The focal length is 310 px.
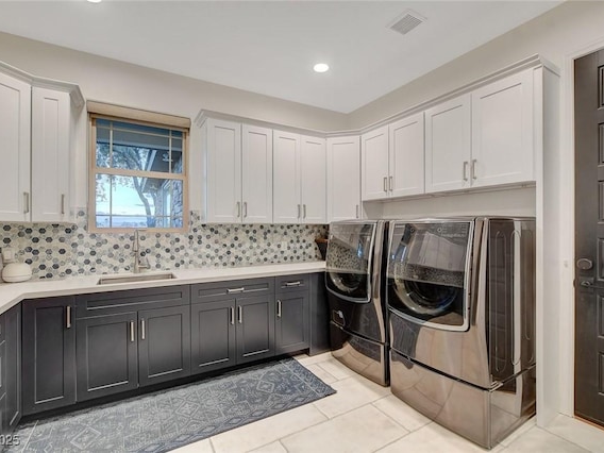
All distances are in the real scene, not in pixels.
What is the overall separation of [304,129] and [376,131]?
797 millimetres

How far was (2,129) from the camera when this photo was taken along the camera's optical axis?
211 centimetres

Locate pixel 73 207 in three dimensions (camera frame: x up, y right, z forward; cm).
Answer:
(15, -187, 255)

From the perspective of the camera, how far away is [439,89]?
3.10 metres

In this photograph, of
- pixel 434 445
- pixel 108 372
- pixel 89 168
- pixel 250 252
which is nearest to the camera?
pixel 434 445

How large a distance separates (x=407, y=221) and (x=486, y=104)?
3.48 ft

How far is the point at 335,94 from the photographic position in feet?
11.9

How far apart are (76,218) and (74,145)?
63 cm

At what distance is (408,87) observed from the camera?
3.41 m

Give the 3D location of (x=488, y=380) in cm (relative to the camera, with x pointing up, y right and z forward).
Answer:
(-92, 112, 188)

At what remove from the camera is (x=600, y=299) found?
2.03m

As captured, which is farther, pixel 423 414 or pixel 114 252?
pixel 114 252

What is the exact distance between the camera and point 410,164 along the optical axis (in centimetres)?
301

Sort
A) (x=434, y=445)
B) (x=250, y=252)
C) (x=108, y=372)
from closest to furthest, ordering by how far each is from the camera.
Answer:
(x=434, y=445) → (x=108, y=372) → (x=250, y=252)

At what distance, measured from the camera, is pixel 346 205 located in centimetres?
365

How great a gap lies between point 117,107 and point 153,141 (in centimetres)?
42

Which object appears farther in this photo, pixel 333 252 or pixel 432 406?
pixel 333 252

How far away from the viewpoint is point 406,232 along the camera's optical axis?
2.37 m

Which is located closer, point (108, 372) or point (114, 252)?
point (108, 372)

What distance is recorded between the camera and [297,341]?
308cm

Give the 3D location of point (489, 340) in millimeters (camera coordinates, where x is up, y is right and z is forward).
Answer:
(-692, 1137, 1893)

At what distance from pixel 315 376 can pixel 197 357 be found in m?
1.03

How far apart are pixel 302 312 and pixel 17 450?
7.10 feet
